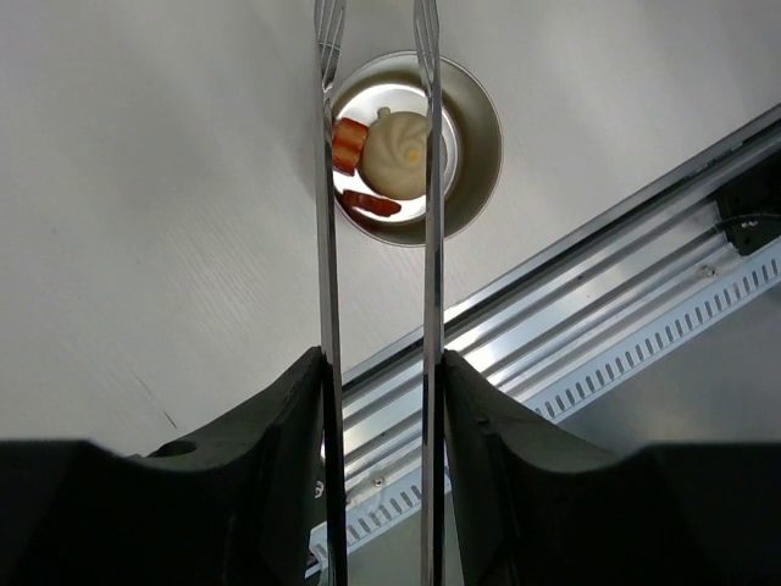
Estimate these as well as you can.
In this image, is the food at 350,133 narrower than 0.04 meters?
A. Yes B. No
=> A. Yes
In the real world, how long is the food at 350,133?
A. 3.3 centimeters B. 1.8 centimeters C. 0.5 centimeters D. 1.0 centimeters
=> A. 3.3 centimeters
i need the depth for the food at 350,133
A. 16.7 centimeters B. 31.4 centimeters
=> B. 31.4 centimeters
